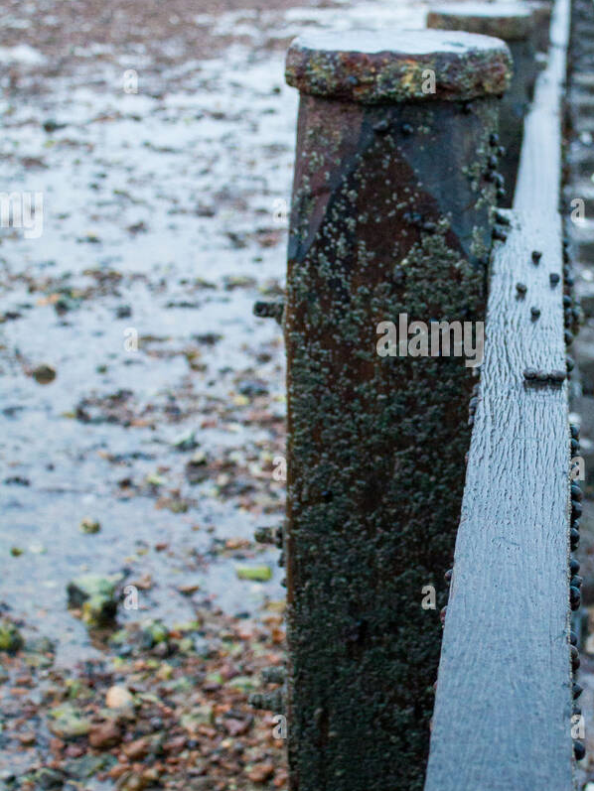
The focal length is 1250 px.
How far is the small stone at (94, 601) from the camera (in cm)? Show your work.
Opposite edges: (67, 601), (120, 601)
Actual size ≈ 20.0 cm
Size in the image = 120 − 67 = 53 px
Depth = focal length × actual size ÷ size in the image = 1250 × 20.0 ÷ 53 = 471.7 cm
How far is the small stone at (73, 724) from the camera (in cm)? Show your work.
Opposite edges: (50, 722), (91, 723)
Actual size ≈ 13.5 cm
Size in the image = √((91 − 50)² + (723 − 722)²) = 41 px
Depth = focal length × actual size ÷ size in the image = 1250 × 13.5 ÷ 41 = 411.6 cm
